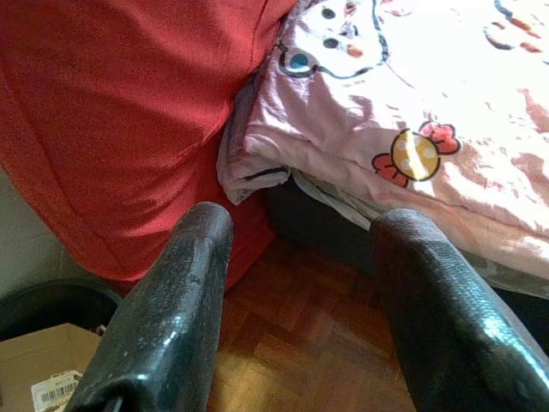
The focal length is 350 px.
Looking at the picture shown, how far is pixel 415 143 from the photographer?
1.425 feet

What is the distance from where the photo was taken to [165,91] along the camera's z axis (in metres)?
0.314

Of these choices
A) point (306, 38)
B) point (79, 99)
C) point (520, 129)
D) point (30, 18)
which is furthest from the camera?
point (306, 38)

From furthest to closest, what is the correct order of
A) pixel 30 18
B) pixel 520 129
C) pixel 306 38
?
pixel 306 38
pixel 520 129
pixel 30 18

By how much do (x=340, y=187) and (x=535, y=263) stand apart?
261mm

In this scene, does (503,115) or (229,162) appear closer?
(503,115)

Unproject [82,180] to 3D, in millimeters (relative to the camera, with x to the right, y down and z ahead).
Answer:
(-181, -23, 333)

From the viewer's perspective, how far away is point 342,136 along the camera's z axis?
47.4cm

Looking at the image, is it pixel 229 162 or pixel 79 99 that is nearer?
pixel 79 99

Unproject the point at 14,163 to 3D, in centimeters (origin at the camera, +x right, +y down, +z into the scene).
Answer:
(-22.1, -3.6, 29.8)

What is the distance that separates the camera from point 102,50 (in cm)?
24.3

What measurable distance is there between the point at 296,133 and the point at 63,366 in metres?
0.521

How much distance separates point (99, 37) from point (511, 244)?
1.515 ft

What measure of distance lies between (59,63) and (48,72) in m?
0.011

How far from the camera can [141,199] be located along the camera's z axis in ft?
1.358

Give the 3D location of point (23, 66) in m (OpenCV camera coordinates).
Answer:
(-0.162, -0.091, 0.228)

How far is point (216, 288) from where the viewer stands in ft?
0.251

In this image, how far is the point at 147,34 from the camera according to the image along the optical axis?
0.255m

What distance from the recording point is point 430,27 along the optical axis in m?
0.534

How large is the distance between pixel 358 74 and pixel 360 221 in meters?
0.236

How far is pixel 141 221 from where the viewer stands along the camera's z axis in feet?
1.460

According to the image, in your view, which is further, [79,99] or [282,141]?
[282,141]

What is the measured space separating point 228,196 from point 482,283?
579mm
